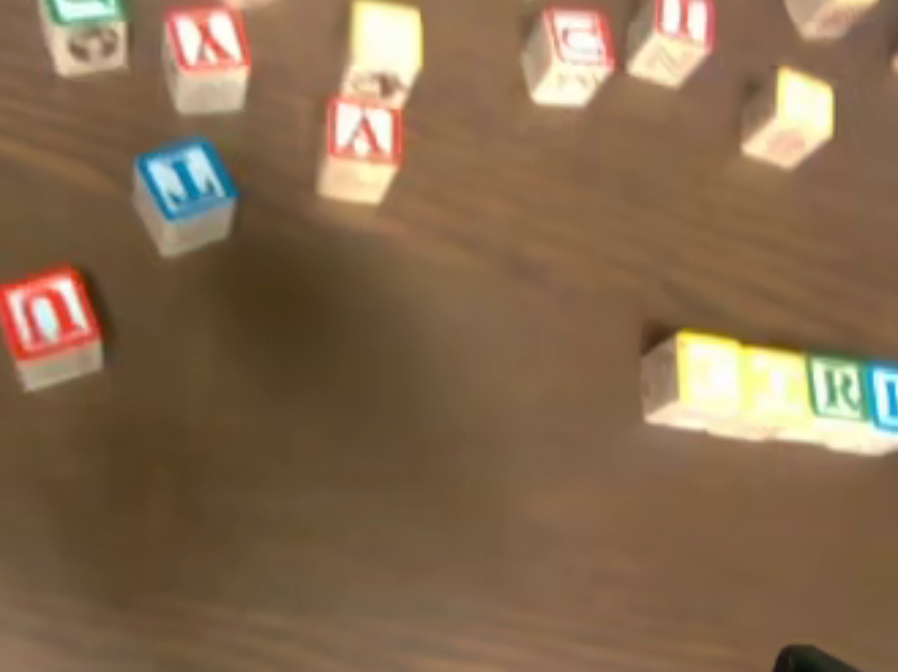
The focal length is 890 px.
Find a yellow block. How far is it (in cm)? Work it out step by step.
Position in the image: (383, 23)
Endpoints: (350, 32), (421, 38)
Size in pixels = √((421 - 350)² + (38 - 32)²) = 71 px
Actual size ≈ 3.1 cm
Distance = focal length × actual size / size in pixels = 890 × 3.1 / 71 = 38.9 cm
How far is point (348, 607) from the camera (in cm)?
33.0
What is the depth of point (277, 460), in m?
0.342
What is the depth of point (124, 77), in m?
0.384
